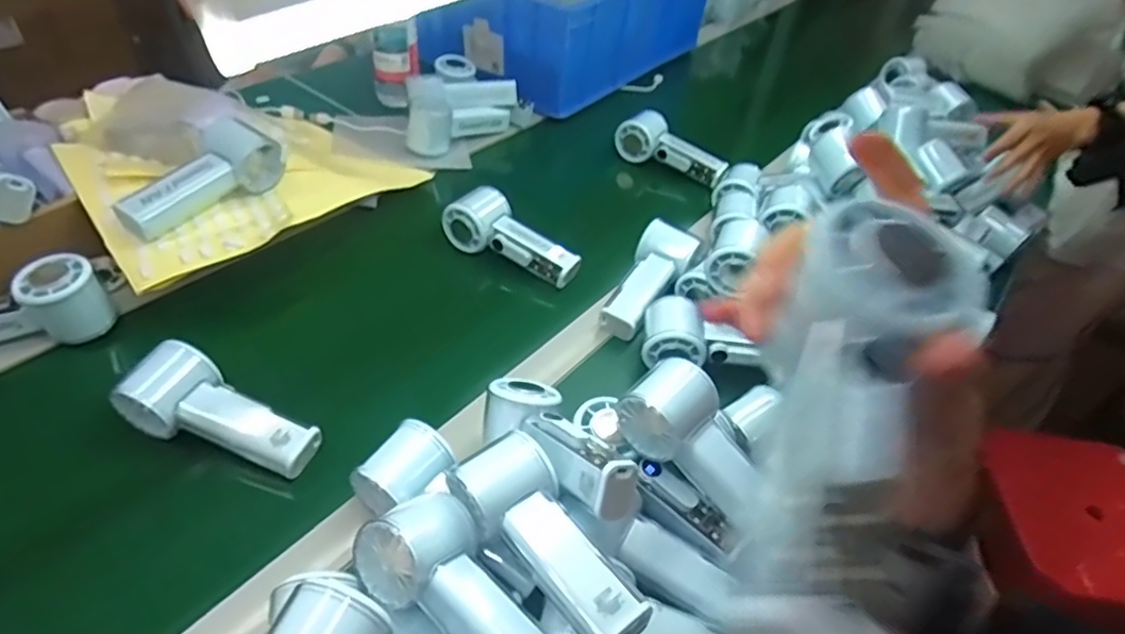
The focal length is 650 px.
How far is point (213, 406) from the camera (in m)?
0.476
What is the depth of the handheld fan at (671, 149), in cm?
88.1
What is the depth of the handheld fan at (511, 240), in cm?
69.5
